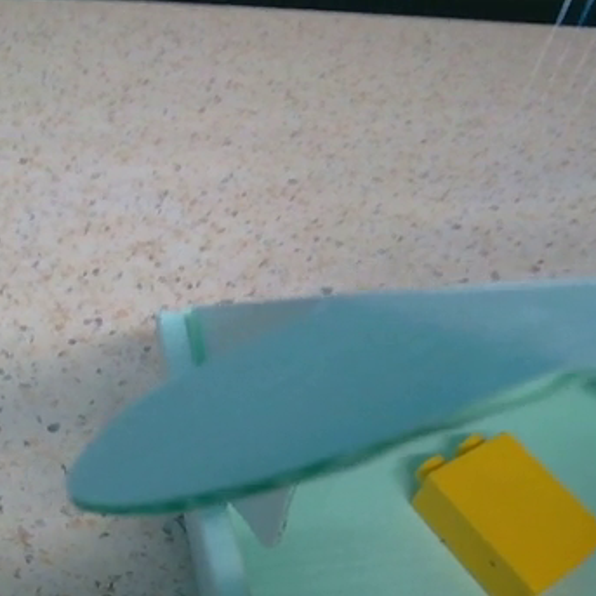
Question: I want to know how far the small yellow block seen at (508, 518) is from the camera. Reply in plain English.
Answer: In camera coordinates, the small yellow block seen at (508, 518) has a depth of 17.5 centimetres.

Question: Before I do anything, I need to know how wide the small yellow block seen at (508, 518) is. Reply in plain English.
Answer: The real width of the small yellow block seen at (508, 518) is roughly 4.0 centimetres.

